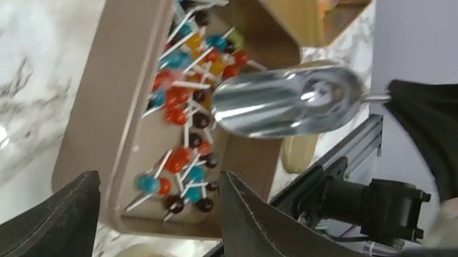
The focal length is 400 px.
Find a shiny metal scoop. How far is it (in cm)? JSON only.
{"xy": [273, 104], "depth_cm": 29.8}
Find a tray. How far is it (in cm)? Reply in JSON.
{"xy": [108, 140], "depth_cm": 22.3}
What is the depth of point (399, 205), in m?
0.516
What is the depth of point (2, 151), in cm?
22.1
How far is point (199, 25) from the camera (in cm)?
32.2
